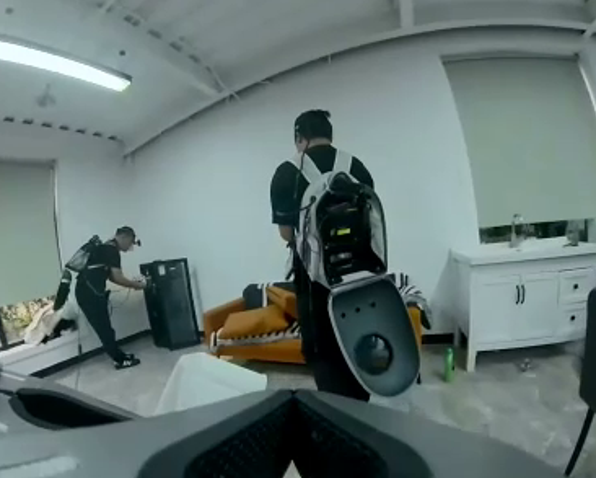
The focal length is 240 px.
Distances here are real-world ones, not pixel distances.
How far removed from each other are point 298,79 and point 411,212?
157.6cm

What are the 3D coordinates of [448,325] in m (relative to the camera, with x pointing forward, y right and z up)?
(1.707, 1.211, -0.661)

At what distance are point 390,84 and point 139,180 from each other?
3.164 meters

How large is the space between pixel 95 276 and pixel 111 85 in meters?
1.718

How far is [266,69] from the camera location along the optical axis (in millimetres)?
2111

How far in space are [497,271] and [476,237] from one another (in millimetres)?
500

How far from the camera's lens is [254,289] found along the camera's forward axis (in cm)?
232.2

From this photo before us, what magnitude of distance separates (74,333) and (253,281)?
2267mm

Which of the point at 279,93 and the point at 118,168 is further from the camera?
the point at 118,168

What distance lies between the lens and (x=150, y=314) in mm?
2561

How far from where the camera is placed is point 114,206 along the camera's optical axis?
2929 millimetres

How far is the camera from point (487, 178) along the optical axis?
163.5 cm

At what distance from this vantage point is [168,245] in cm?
284.9

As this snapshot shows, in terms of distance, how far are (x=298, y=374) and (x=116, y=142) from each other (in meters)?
3.764

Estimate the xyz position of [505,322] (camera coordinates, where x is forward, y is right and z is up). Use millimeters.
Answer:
(1190, 1281, -470)

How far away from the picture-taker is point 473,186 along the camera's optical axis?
165.3 centimetres

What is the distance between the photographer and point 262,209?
2325 mm

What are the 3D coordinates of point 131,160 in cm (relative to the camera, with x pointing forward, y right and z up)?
(312.1, -237.3, 118.1)

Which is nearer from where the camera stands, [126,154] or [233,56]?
[233,56]

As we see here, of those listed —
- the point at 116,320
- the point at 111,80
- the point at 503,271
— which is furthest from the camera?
the point at 116,320

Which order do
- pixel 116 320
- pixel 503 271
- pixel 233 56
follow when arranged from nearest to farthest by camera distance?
pixel 503 271 < pixel 233 56 < pixel 116 320

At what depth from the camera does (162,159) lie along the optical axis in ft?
9.327

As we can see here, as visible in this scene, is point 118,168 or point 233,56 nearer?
point 233,56
